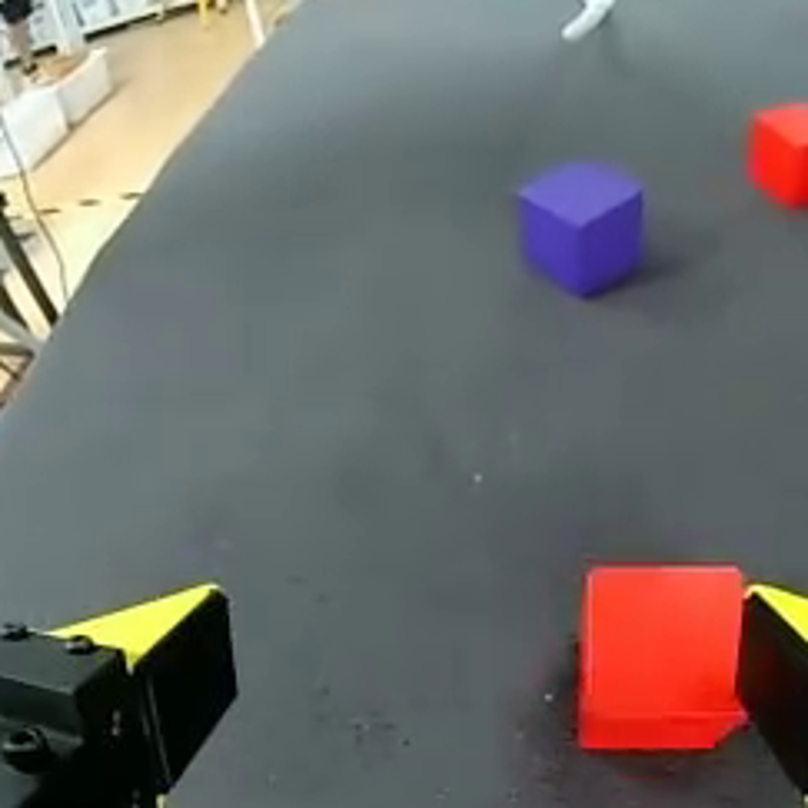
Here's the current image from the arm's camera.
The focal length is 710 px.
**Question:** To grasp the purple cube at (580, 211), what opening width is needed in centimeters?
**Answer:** 4.0

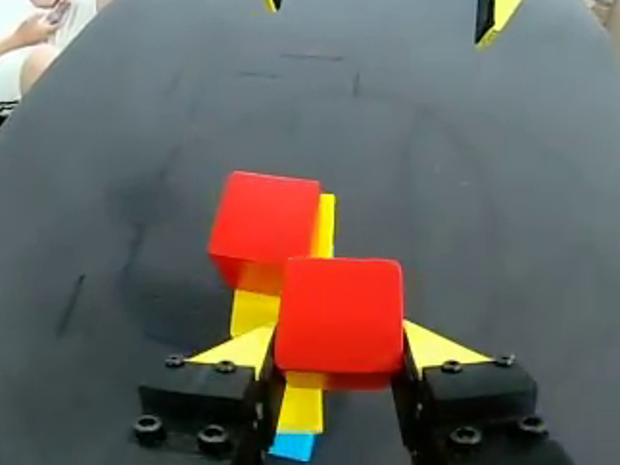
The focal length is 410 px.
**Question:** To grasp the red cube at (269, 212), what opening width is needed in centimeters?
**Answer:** 3.0

